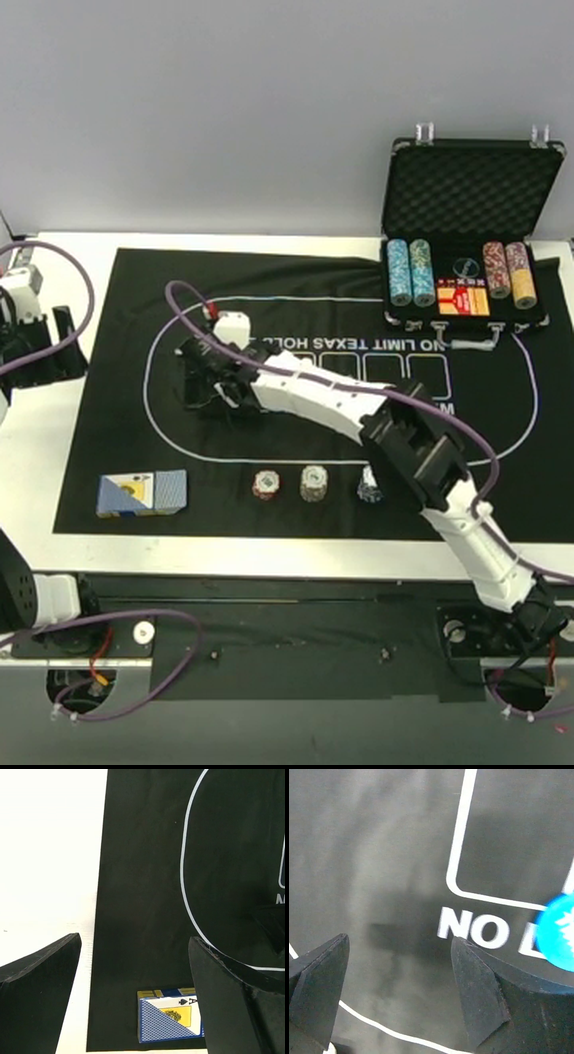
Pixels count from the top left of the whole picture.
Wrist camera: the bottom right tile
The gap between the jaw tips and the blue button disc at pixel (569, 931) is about 104 mm.
